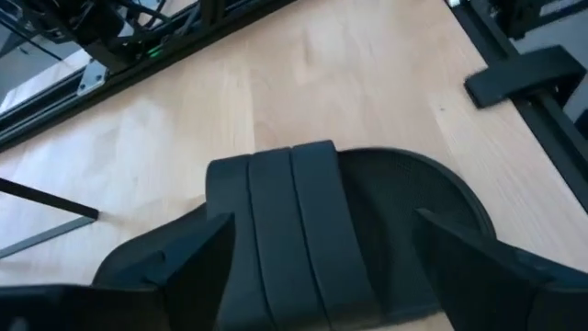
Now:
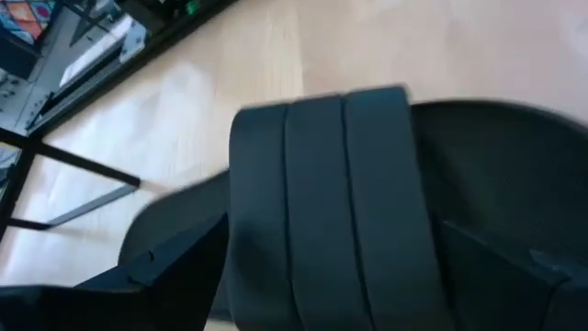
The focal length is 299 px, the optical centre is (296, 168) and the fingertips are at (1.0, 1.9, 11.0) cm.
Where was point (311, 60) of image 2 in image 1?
[261, 110]
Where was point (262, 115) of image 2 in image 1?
[230, 164]
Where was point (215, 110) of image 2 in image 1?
[175, 148]
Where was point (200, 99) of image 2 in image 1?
[161, 138]
